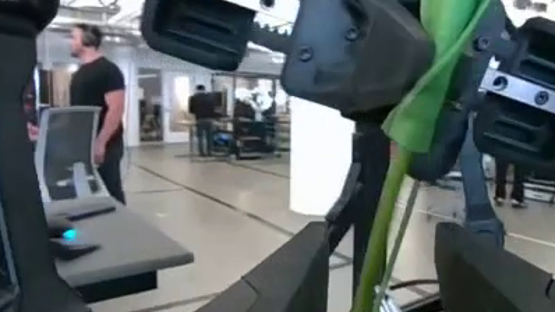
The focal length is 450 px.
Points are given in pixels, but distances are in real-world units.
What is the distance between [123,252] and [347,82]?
2.485ft

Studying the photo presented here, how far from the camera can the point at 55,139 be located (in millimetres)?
2877

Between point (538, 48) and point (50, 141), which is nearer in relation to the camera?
point (538, 48)

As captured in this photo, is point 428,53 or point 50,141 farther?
point 50,141

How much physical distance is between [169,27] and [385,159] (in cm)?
38.3

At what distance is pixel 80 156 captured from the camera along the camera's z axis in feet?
9.830

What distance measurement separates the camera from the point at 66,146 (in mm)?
2931

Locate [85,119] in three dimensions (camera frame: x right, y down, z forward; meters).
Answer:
(-1.175, -0.229, 3.003)

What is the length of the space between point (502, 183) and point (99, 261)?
4634 mm

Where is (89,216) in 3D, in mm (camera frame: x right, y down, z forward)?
(-403, 133, 1049)

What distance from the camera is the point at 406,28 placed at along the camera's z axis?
110mm

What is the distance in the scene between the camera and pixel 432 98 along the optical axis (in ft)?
0.339

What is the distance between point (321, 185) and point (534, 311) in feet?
13.660

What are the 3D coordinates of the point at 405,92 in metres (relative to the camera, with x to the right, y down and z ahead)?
(0.031, -0.016, 0.107)

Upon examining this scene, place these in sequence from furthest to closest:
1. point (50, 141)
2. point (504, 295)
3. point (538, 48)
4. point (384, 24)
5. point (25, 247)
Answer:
1. point (50, 141)
2. point (25, 247)
3. point (538, 48)
4. point (384, 24)
5. point (504, 295)

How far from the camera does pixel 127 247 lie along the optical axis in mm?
843

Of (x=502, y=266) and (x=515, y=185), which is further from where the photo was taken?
(x=515, y=185)

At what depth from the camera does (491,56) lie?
16.5cm

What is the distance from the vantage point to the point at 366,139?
51.4cm

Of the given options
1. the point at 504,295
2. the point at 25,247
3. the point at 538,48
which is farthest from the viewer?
the point at 25,247

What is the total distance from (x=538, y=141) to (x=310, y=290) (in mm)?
158

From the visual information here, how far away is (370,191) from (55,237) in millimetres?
652

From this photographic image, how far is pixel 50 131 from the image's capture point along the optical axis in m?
2.851
